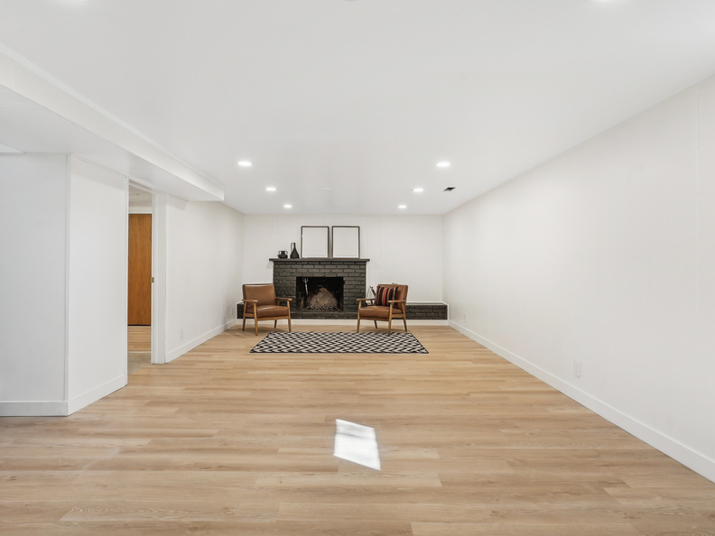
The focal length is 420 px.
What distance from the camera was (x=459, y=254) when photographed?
754 centimetres

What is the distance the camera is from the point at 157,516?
6.49 feet

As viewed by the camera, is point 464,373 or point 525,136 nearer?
point 525,136

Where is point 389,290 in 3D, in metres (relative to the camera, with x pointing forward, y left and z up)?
(7.56, -0.56, -0.39)

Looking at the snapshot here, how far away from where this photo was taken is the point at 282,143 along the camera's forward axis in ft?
11.8

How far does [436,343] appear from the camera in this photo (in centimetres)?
646

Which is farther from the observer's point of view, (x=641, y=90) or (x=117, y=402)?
(x=117, y=402)

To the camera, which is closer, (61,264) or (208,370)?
(61,264)

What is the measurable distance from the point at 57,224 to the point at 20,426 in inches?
60.0

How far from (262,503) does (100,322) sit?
100 inches

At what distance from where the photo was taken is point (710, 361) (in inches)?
96.3

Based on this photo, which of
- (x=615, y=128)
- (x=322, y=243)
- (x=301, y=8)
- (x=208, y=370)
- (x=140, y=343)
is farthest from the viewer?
(x=322, y=243)

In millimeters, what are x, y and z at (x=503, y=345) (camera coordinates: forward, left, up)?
(5573, -1881, -995)

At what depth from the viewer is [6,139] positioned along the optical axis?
2840 millimetres

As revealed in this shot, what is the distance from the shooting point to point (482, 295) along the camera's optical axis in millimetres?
6413

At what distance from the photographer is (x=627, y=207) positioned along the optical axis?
3.09 m

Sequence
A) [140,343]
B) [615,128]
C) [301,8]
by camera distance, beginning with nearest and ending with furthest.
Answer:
1. [301,8]
2. [615,128]
3. [140,343]

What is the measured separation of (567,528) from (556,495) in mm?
283

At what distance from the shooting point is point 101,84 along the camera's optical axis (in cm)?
235

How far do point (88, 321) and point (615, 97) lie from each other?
4293mm

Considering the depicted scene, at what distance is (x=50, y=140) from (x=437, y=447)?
339cm

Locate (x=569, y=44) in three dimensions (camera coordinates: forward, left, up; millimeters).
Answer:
(2003, -996, 1057)

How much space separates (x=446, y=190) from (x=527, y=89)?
11.3 feet
